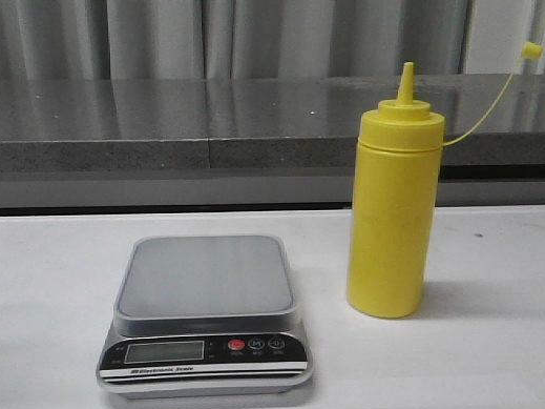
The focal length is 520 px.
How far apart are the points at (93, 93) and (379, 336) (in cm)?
105.2
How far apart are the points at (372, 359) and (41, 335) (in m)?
0.261
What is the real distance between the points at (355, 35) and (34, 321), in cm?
109.3
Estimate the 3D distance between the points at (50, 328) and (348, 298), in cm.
25.4
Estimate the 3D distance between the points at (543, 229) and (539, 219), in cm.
3.4
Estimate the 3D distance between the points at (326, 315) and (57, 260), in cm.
28.7
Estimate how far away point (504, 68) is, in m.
1.192
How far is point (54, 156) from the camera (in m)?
0.632
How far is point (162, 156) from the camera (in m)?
0.630
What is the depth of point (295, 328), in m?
0.383
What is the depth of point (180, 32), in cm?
116.7
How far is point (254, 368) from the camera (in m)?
0.344
